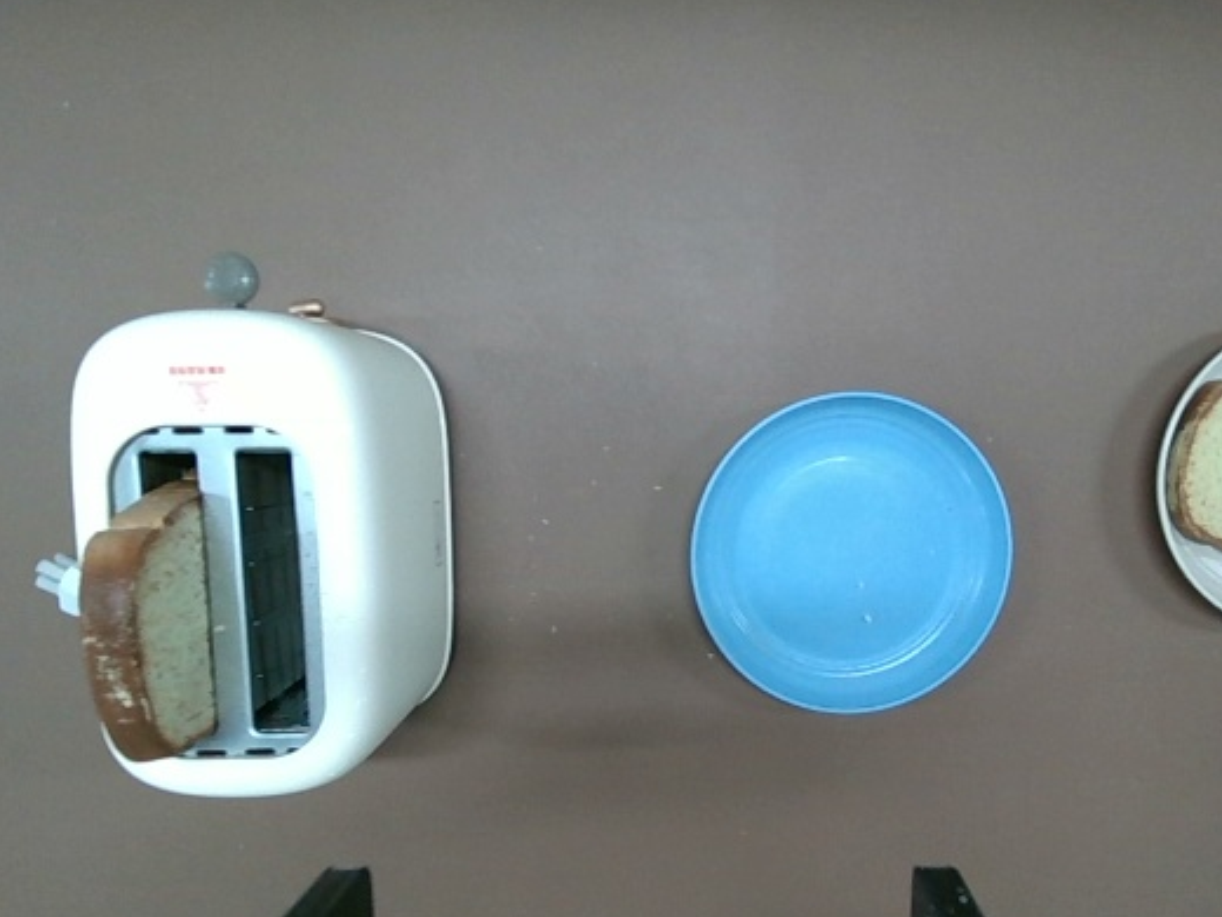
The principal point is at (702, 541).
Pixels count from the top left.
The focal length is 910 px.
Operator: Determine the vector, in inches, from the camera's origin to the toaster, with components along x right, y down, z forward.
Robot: -6.8, -2.1, 15.6
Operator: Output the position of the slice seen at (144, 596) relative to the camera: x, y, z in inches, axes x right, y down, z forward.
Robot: -8.5, 0.8, 13.8
